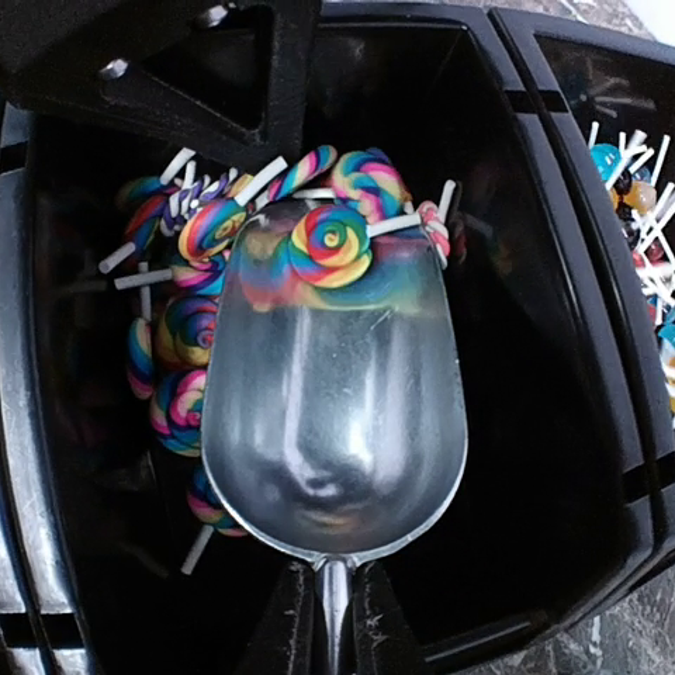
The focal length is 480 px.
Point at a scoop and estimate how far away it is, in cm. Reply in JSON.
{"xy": [335, 436], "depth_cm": 10.6}
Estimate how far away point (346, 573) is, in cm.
8.1
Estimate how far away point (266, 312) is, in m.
0.115
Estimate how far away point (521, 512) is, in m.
0.117
